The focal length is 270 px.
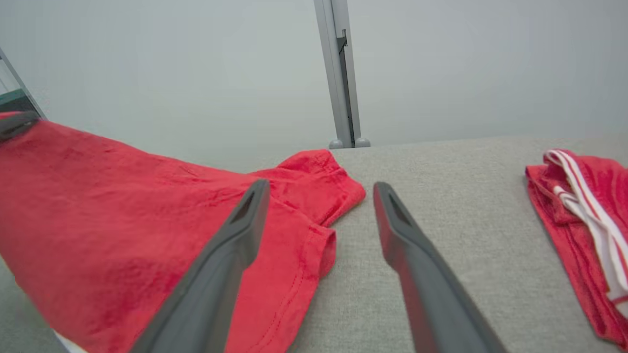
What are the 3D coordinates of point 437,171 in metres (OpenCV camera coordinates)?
(0.142, -0.006, 0.298)

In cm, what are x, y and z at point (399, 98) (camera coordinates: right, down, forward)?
(20.2, -18.4, 61.3)

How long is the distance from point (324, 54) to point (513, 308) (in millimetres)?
581

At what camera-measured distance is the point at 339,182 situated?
298 millimetres

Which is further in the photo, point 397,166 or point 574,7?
point 574,7

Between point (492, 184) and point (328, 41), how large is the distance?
47.3 cm

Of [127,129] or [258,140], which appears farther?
[127,129]

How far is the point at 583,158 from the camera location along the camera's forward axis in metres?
0.21

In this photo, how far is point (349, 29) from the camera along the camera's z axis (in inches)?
21.99

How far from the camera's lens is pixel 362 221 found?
24.8cm

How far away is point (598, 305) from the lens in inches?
5.49

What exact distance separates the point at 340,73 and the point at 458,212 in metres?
0.48

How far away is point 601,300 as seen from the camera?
0.14 meters

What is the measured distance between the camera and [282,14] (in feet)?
1.88

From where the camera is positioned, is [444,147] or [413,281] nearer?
[413,281]

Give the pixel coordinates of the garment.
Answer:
(116,209)

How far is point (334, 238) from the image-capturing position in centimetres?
21.8

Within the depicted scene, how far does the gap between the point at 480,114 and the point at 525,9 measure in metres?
0.21
